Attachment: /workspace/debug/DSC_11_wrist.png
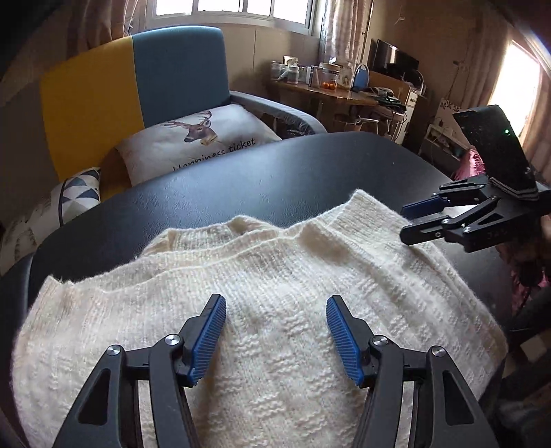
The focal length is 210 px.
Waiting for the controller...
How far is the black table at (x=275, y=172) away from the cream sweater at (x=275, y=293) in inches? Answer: 8.3
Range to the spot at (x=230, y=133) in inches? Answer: 23.1
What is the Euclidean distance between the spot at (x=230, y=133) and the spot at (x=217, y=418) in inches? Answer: 26.4
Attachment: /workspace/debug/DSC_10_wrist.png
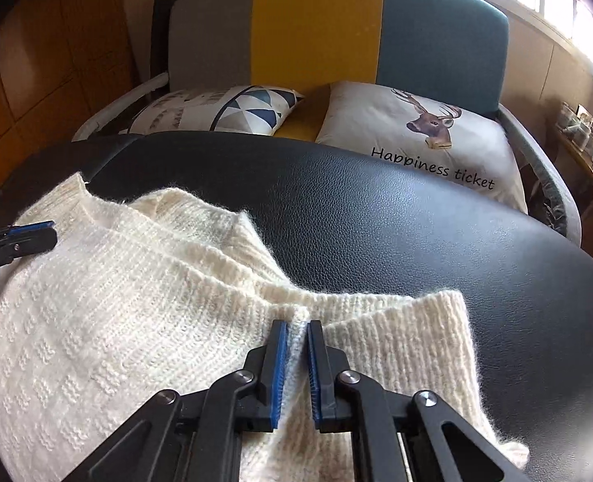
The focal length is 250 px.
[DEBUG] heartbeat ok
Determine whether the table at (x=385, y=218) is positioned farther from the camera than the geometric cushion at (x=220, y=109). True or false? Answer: false
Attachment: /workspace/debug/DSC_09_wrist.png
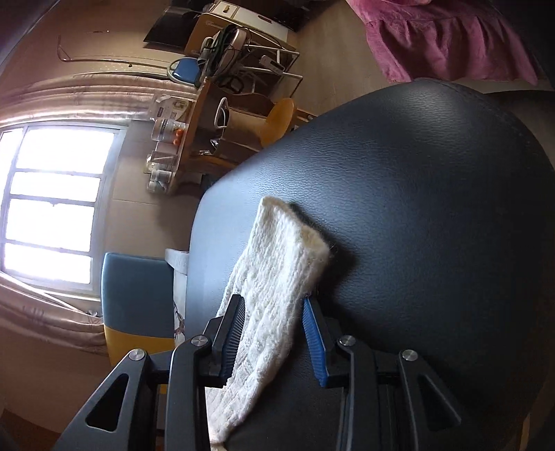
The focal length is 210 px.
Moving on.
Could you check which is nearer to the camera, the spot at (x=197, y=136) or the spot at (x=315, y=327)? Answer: spot at (x=315, y=327)
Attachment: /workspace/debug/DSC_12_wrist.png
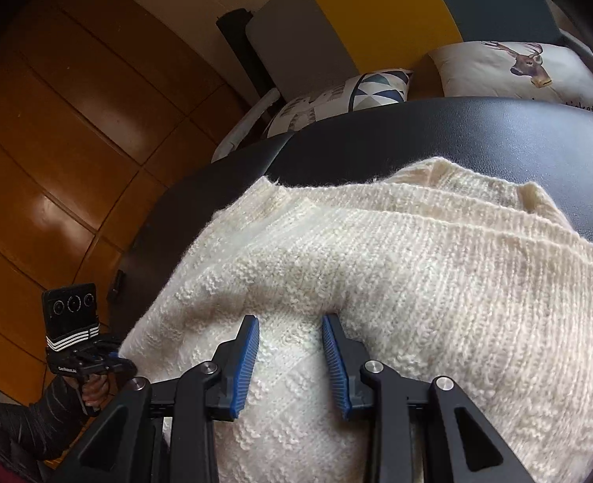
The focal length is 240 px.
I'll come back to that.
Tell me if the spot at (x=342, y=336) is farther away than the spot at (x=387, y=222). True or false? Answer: false
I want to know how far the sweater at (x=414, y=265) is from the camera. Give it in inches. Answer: 4.1
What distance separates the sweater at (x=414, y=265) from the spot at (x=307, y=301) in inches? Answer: 2.3
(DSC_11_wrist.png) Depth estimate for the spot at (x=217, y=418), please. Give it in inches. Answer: 3.4
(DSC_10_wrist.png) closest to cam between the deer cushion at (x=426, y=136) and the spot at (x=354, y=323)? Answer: spot at (x=354, y=323)
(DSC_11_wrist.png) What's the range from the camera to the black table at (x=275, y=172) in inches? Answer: 11.9
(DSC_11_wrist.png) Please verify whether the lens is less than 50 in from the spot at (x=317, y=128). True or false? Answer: true
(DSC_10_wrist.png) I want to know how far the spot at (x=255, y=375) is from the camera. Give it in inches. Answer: 2.9
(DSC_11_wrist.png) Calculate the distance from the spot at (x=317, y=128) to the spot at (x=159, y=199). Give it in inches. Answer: 19.0
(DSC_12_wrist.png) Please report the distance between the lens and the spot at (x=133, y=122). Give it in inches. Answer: 35.7
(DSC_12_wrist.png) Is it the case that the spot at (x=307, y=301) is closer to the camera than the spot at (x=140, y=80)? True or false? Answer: true
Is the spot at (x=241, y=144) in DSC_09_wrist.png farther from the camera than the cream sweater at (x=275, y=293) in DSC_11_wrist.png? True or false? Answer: true
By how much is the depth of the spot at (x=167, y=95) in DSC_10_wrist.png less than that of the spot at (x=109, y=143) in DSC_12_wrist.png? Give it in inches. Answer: 7.9
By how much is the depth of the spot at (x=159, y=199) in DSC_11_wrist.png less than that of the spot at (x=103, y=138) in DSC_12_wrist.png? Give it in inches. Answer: 22.1
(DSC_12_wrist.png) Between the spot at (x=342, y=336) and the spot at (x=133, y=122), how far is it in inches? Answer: 52.5
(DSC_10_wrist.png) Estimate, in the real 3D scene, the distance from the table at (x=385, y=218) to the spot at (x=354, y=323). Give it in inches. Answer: 4.1
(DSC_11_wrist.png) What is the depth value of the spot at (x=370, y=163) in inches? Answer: 14.5
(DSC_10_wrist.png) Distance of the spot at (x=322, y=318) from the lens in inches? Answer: 4.5
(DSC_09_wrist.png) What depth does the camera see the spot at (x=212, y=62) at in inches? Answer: 33.7
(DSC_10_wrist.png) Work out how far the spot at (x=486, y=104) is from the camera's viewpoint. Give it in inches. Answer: 18.8
